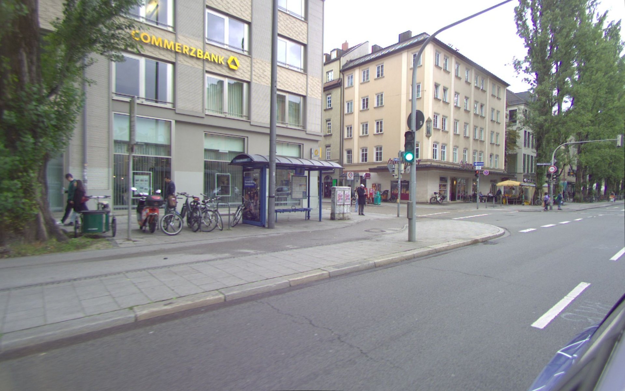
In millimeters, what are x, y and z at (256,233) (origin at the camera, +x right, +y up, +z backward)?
(-1596, -1241, -9893)

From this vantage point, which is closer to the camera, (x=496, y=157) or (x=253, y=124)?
(x=253, y=124)

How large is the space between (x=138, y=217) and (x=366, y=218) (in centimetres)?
1024

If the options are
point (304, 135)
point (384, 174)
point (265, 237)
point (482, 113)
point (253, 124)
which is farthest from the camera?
point (482, 113)

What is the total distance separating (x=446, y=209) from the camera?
24865 millimetres

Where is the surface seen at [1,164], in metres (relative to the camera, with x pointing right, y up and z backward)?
(-6.05, 0.52, -6.38)

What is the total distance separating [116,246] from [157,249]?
98cm

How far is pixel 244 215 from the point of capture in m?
12.8

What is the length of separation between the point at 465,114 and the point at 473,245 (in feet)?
106

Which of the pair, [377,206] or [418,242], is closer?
[418,242]

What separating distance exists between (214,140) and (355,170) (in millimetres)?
23921

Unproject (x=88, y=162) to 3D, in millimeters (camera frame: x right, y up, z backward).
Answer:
(-9447, 1229, -13879)

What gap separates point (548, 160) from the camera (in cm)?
3303

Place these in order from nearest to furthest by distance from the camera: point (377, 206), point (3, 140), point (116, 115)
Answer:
point (3, 140), point (116, 115), point (377, 206)

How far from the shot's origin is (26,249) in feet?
22.1

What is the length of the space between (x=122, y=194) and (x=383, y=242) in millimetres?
14270

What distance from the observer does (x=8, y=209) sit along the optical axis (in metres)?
6.88

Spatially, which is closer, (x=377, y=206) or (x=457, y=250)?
(x=457, y=250)

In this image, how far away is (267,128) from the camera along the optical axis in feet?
64.8

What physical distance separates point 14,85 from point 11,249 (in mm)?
3320

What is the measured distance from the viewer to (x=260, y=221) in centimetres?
1194

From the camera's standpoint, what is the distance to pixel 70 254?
21.9 ft

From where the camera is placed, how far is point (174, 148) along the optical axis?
1629cm
